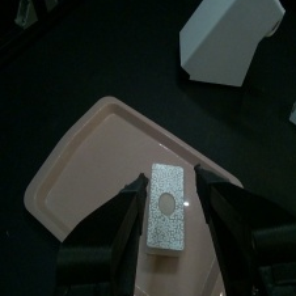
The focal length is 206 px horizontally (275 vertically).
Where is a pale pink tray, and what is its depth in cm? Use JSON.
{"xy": [93, 164], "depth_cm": 24.8}
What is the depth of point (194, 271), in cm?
20.8
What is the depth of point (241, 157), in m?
0.28
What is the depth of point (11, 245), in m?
0.20
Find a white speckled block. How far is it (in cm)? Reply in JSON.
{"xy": [168, 219], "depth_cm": 20.5}
